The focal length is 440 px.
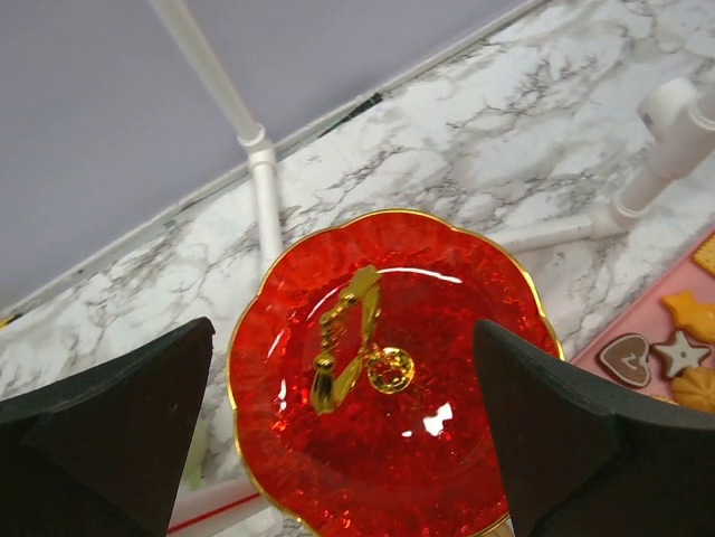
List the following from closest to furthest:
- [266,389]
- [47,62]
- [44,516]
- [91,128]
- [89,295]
1. [44,516]
2. [266,389]
3. [47,62]
4. [91,128]
5. [89,295]

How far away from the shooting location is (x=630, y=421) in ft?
0.21

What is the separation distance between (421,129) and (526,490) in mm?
491

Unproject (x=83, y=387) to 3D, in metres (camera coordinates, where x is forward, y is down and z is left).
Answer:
(0.089, 0.023, 0.057)

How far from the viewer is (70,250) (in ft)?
1.80

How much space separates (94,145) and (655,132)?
0.52 meters

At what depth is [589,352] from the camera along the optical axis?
417mm

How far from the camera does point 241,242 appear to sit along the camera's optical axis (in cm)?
52.7

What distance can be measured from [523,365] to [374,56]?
1.723ft

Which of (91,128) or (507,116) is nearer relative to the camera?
(91,128)

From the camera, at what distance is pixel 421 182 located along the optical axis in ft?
1.68

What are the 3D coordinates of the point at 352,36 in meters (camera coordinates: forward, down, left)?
(0.500, -0.273, 0.010)

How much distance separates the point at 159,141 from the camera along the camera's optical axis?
0.48m

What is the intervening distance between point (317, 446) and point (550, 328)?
0.12 m

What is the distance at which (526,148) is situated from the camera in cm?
50.3

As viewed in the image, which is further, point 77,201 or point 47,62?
point 77,201

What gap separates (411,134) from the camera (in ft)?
1.76

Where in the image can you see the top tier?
(392,391)
